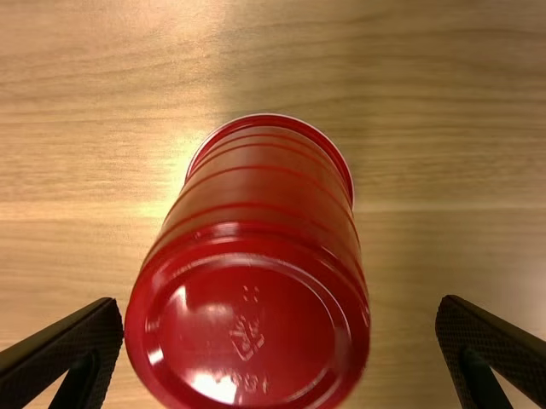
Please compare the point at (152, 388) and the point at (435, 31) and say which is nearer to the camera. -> The point at (152, 388).
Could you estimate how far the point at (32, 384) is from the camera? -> ~5.7 cm.
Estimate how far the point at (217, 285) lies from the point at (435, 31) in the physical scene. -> ~15.6 cm.
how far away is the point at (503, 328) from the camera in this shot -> ~6.7 cm.
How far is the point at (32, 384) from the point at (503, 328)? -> ~8.8 cm.
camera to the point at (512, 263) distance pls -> ~19.8 cm.
